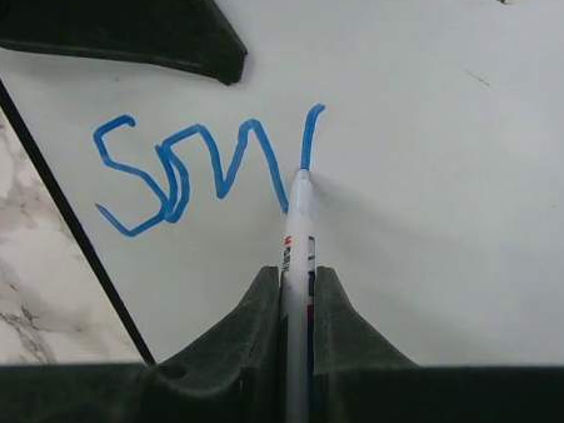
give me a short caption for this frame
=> A gripper writes blue letters on a white surface with a marker.
Which one is closer up, the spot at pixel (261, 230) or the spot at pixel (494, 5)?
=> spot at pixel (494, 5)
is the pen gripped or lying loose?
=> It's held in the gripper.
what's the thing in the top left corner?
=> It's a dark, flat piece with a rounded end, partly cut off by the frame.
